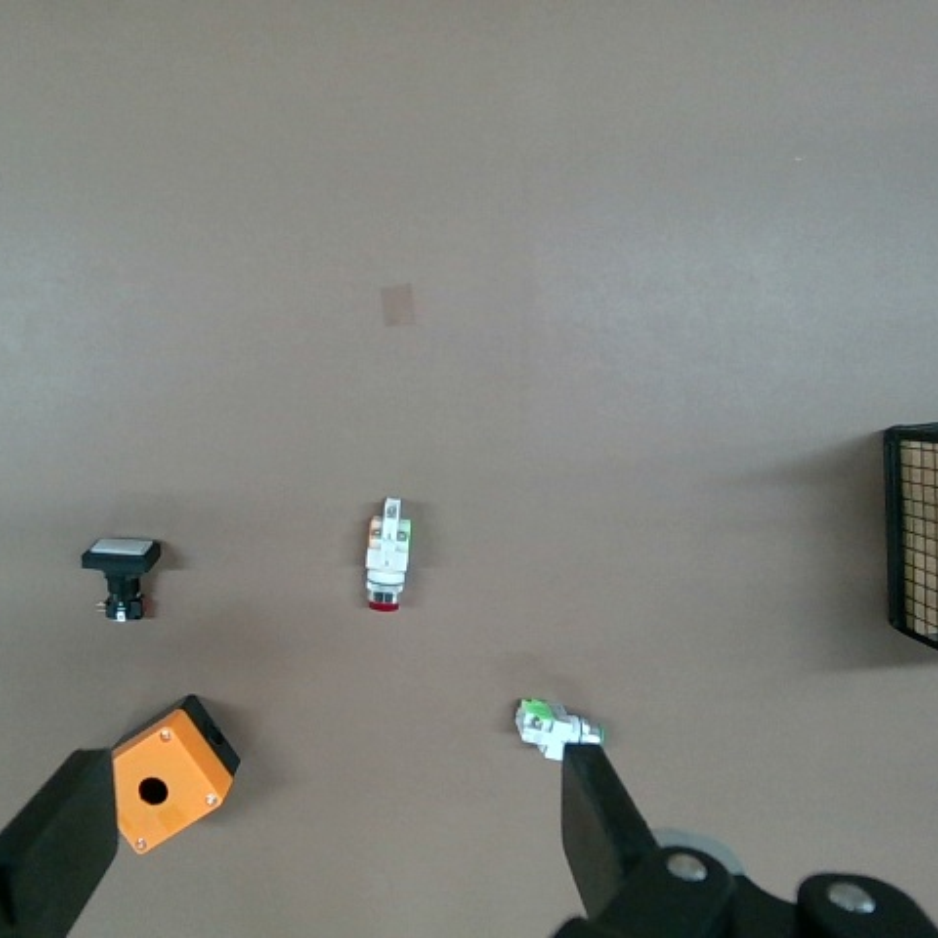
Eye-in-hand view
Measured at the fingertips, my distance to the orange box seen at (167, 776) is 437 mm.
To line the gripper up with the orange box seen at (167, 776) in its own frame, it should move 152 mm to the left and 187 mm down.
